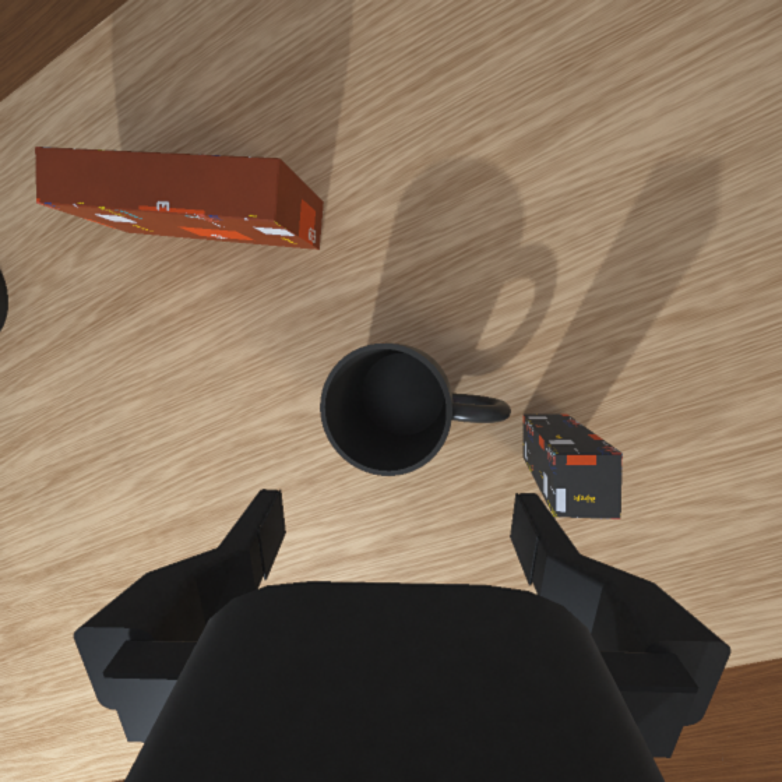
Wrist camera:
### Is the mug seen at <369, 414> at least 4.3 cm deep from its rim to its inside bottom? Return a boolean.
true

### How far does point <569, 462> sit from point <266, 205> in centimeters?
about 19.8 cm

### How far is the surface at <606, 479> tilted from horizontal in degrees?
about 0 deg

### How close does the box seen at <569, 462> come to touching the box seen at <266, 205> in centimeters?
about 18.0 cm

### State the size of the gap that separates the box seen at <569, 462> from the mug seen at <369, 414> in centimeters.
about 1.5 cm

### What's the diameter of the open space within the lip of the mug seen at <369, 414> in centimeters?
about 6.6 cm

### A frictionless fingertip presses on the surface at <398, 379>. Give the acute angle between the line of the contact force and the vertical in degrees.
about 0 deg

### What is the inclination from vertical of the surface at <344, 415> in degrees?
about 3 deg

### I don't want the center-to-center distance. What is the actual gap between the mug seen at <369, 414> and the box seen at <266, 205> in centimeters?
about 8.1 cm

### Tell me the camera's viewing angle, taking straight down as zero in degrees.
about 13 deg

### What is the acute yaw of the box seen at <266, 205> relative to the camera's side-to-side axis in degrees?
about 7 deg

